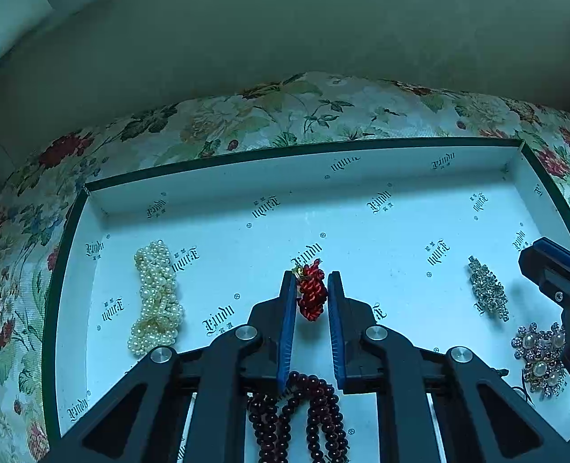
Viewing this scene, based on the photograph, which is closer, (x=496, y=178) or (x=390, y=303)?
(x=390, y=303)

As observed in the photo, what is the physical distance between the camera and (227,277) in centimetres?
14.9

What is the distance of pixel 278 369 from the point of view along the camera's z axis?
6.6cm

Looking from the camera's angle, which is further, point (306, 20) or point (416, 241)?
point (306, 20)

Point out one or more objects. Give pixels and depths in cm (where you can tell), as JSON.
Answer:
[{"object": "red cord", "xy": [312, 291]}, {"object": "tray", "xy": [401, 157], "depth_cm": 15.7}]

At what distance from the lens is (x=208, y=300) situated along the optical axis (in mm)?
143

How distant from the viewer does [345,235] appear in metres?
0.156

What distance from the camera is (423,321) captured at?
12.6 centimetres

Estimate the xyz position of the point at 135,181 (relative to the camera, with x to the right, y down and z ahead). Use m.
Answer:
(-0.096, -0.030, 0.154)

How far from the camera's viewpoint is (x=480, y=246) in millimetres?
143

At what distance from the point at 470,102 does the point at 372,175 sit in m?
0.230

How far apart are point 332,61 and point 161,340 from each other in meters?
0.350

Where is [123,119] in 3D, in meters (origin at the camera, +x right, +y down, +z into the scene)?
(-0.207, -0.134, 0.282)

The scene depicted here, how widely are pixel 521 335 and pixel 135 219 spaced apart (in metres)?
0.258

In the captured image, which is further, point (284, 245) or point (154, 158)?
point (154, 158)

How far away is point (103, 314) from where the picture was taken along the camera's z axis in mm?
141

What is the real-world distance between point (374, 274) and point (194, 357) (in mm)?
105

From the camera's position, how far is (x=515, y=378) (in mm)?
98
